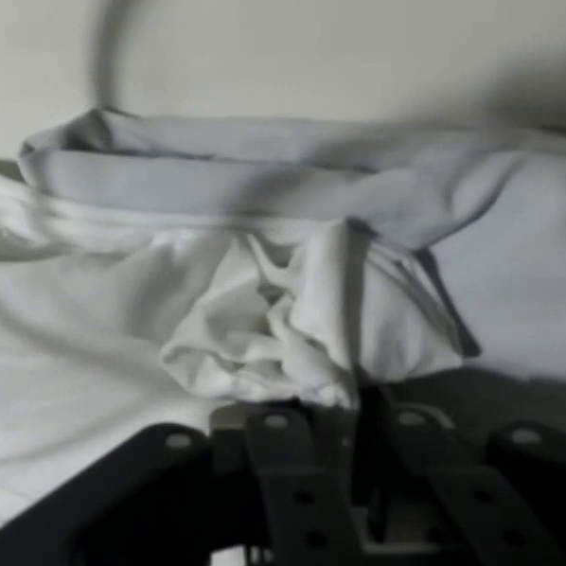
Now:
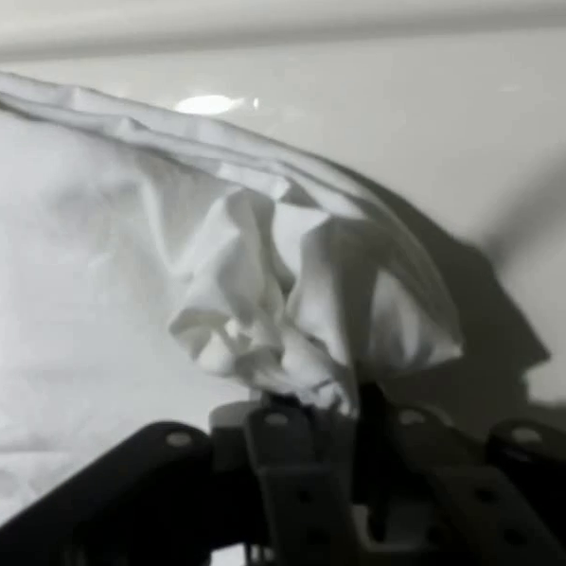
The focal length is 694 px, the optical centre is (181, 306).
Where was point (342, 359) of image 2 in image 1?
moved
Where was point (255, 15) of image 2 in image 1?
out of view
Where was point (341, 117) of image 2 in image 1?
out of view
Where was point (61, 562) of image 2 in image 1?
on the gripper
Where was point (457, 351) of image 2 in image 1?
moved
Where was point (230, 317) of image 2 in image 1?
moved
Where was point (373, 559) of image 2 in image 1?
on the gripper
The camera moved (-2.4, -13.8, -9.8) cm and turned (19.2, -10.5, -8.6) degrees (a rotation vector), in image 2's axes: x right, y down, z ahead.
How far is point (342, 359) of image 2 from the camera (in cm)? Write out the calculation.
In image 1: it moved, so can't triangulate
Estimated depth ≈ 13.9 cm
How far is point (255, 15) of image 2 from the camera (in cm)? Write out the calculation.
In image 1: out of view, so can't triangulate
Estimated depth ≈ 17.1 cm
